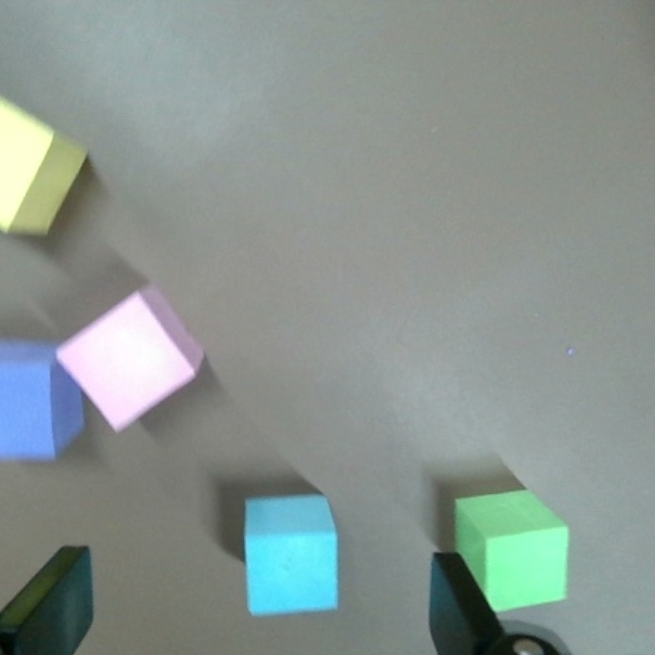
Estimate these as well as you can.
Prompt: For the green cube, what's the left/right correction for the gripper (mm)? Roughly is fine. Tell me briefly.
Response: About 157 mm to the right.

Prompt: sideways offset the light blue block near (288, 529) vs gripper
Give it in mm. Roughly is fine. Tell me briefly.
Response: Probably 3 mm to the right.

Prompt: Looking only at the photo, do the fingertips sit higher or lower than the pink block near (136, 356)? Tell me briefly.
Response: The fingertips are lower in the photo.

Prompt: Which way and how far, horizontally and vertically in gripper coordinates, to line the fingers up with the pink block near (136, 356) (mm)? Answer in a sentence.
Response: It's 88 mm to the left and 50 mm up in the gripper's frame.

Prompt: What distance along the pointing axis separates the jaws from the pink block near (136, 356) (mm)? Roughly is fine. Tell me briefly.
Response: Roughly 192 mm.

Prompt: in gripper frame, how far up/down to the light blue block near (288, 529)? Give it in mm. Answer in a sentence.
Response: Go 71 mm down.

